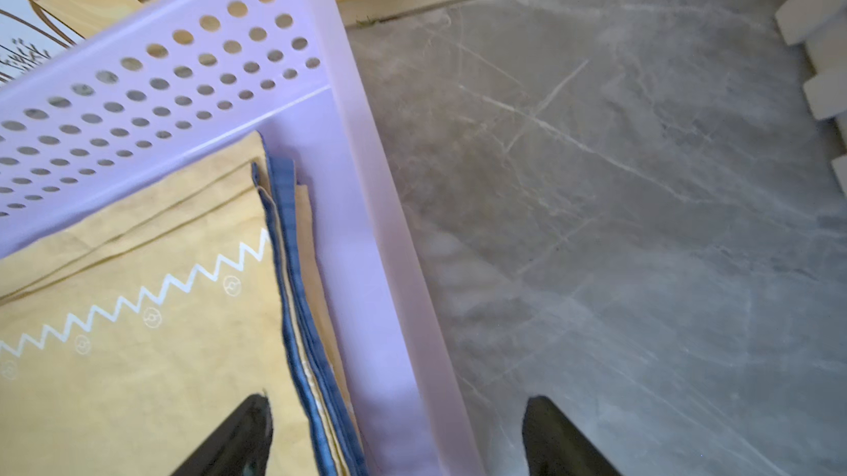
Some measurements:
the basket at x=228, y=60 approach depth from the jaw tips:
13.2cm
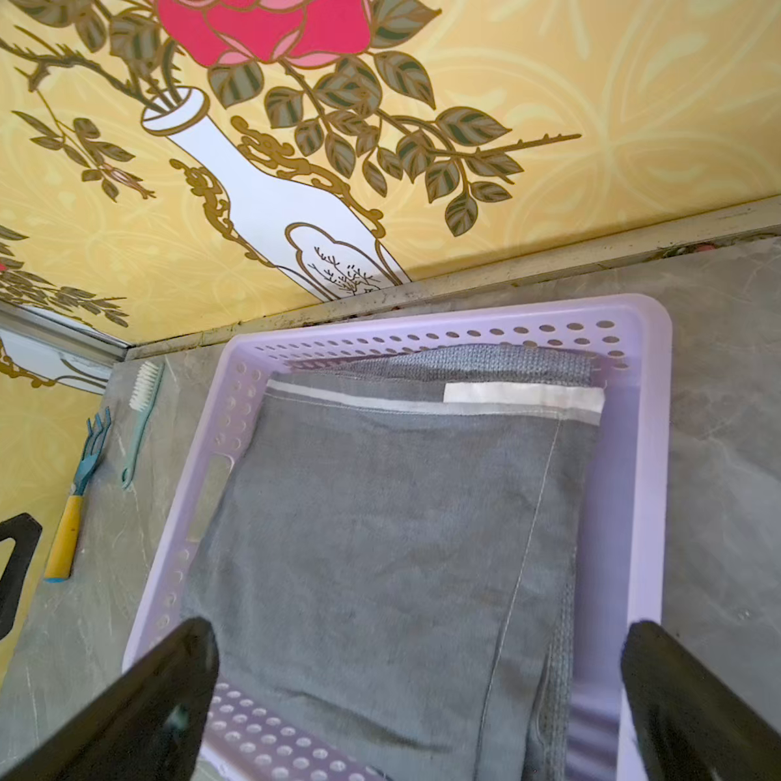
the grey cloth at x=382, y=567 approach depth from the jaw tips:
12.9cm
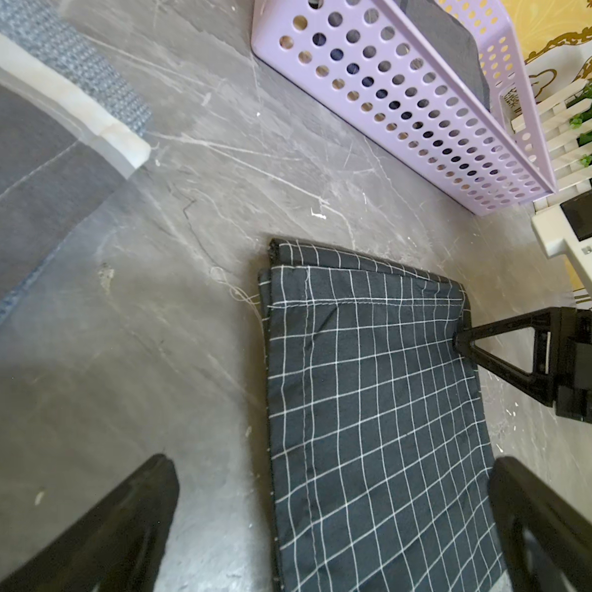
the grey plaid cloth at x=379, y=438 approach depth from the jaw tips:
7.9cm
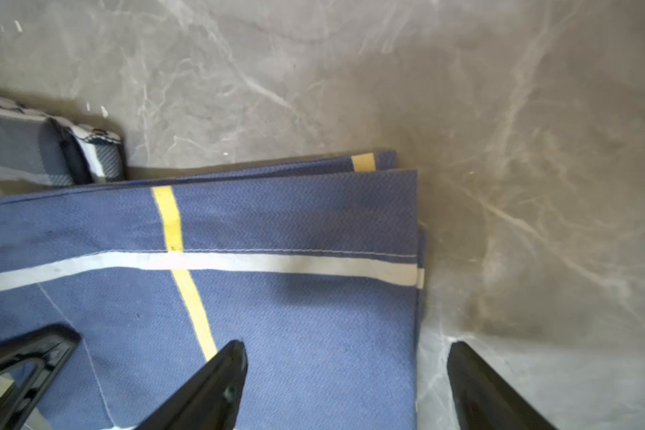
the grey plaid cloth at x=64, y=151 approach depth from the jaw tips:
4.9cm
